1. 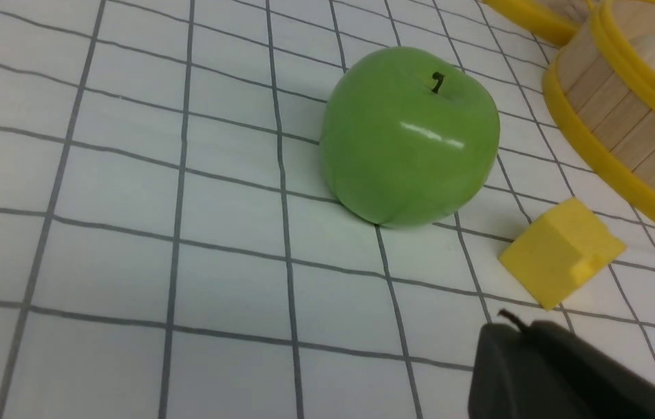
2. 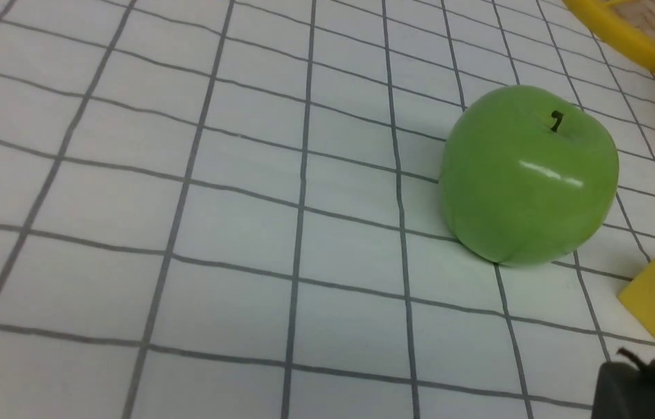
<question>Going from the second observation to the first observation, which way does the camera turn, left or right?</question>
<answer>right</answer>
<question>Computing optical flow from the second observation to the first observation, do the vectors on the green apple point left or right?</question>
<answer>left</answer>
